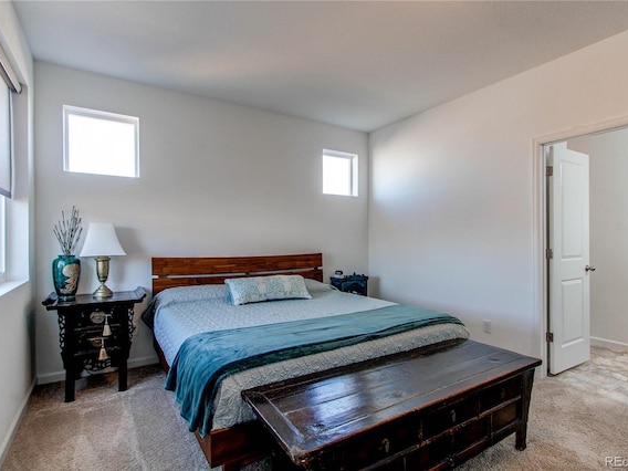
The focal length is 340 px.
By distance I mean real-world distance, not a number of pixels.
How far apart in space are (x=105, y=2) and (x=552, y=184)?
3594 mm

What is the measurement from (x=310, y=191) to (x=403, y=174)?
1.16 meters

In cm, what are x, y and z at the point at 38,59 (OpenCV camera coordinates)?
(-224, -143, 286)

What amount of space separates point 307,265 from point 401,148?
6.01 ft

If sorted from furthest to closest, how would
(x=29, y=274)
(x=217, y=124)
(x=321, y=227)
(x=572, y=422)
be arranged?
(x=321, y=227), (x=217, y=124), (x=29, y=274), (x=572, y=422)

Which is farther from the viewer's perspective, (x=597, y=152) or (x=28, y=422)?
(x=597, y=152)

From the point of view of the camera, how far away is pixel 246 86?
332 cm

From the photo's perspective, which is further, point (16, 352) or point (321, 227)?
point (321, 227)

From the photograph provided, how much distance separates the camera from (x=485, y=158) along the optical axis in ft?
10.8

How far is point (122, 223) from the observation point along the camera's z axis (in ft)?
10.5

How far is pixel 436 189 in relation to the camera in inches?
149

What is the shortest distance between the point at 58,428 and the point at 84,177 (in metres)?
1.96

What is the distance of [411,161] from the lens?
4060mm

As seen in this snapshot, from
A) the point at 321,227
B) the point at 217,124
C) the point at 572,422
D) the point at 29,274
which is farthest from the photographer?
the point at 321,227

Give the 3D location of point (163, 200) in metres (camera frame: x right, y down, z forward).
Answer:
(-1.46, -0.34, 3.38)

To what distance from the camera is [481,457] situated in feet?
6.12

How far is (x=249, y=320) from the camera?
7.98ft

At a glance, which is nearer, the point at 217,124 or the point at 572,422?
the point at 572,422

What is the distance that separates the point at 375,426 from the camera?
1309 mm

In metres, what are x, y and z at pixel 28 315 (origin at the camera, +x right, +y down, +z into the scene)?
(-2.15, 0.60, 2.65)

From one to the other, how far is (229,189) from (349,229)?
167cm

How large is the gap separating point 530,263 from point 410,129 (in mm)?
2005

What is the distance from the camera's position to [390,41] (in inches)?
98.5
